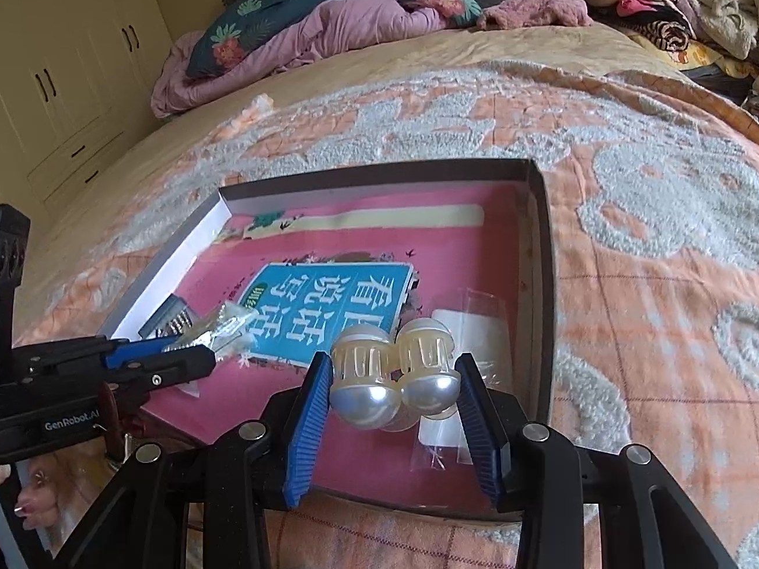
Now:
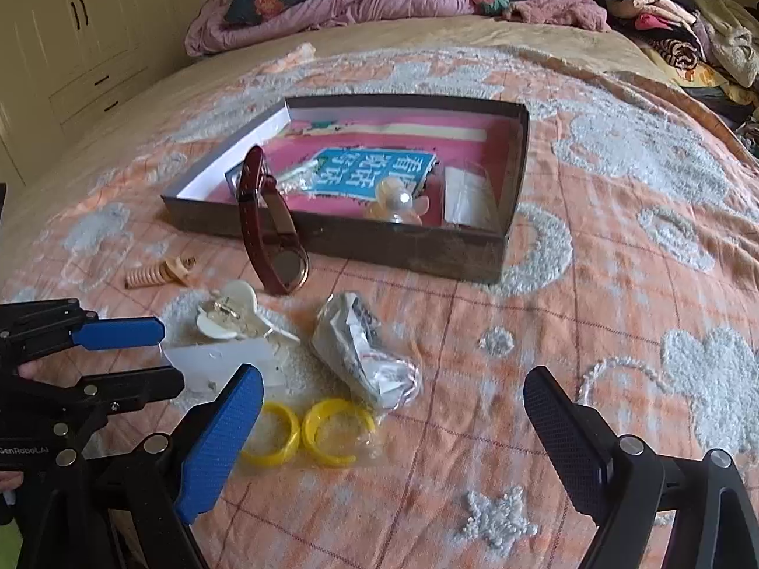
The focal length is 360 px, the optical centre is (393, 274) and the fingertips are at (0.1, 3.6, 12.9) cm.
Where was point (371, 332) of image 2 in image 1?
out of view
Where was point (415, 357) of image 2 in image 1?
out of view
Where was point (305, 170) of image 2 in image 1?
[238, 311]
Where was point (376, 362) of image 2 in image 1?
out of view
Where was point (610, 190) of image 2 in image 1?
[673, 290]
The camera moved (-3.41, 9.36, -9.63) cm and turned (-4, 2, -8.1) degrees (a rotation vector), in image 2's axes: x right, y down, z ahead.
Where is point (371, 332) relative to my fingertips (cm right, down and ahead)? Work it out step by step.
In image 1: out of view, so can't triangulate
Depth ≈ 19.0 cm
Right of the camera = (x - centre x) × depth / focal length = (371 - 393) × 19.0 / 360 = -1.2 cm
Down from the camera = (y - centre y) × depth / focal length = (332 - 274) × 19.0 / 360 = 3.1 cm
From the fingertips = (right, down, depth) - fingertips = (-1.2, 3.1, 19.0) - (0.1, 3.6, 12.9) = (-1.3, -0.5, 6.1) cm
Is that point where the fingertips would close? no
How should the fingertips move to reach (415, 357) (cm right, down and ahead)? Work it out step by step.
In image 1: out of view, so can't triangulate
Depth ≈ 19.2 cm
Right of the camera = (x - centre x) × depth / focal length = (415 - 393) × 19.2 / 360 = 1.2 cm
Down from the camera = (y - centre y) × depth / focal length = (357 - 274) × 19.2 / 360 = 4.4 cm
From the fingertips = (right, down, depth) - fingertips = (1.2, 4.4, 19.2) - (0.1, 3.6, 12.9) = (1.1, 0.8, 6.3) cm
Is that point where the fingertips would close? no
